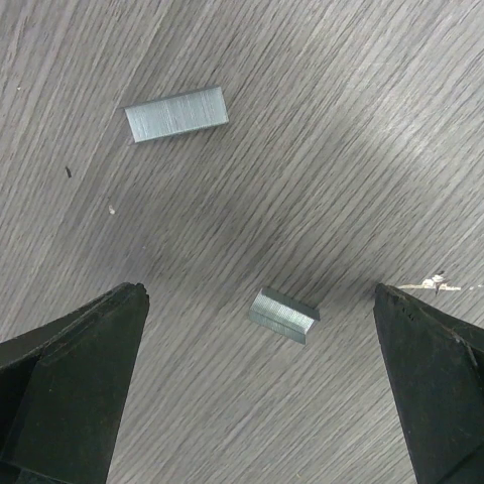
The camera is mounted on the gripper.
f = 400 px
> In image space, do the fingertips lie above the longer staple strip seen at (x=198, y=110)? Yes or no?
No.
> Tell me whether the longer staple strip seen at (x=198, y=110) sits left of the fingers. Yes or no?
Yes.
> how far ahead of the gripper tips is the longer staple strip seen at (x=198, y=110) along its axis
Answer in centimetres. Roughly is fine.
4 centimetres.
